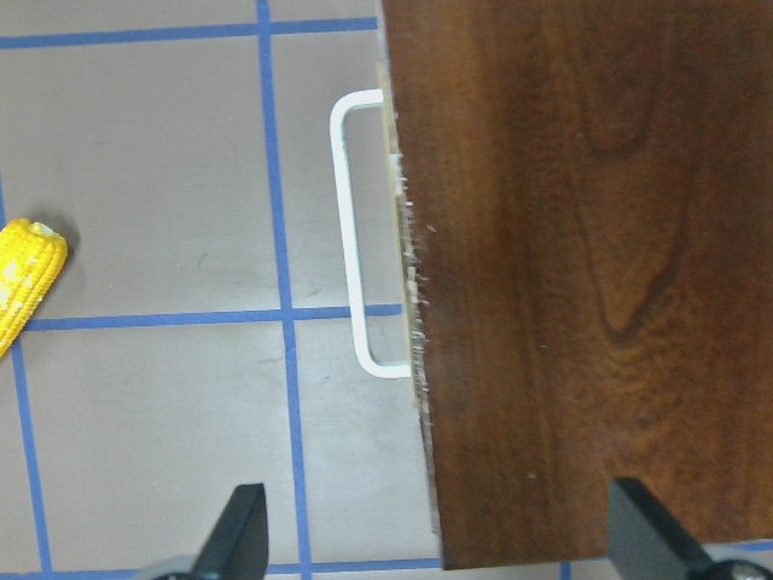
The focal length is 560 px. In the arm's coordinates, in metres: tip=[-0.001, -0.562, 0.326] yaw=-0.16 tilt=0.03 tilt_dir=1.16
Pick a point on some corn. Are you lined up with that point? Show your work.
Corn: at (33, 253)
Where the gripper would land: (414, 386)
Offset right in the image ≈ -0.296 m
Offset up in the image ≈ 0.071 m
Image right, in the arm's axes = (cos(yaw), sin(yaw)) = (cos(-0.16), sin(-0.16)) = (0.987, -0.159)
Image up, in the arm's axes = (-sin(yaw), cos(yaw)) = (0.159, 0.987)
Move = offset right * image right + offset up * image up = -0.296 * (0.987, -0.159) + 0.071 * (0.159, 0.987) = (-0.281, 0.117) m
Goal = tip + move = (-0.001, -0.562) + (-0.281, 0.117) = (-0.282, -0.445) m
Distance to move = sqrt((-0.281)^2 + 0.117^2) = 0.304 m
Lined up (within 0.02 m)? 0.304 >= 0.02, so no
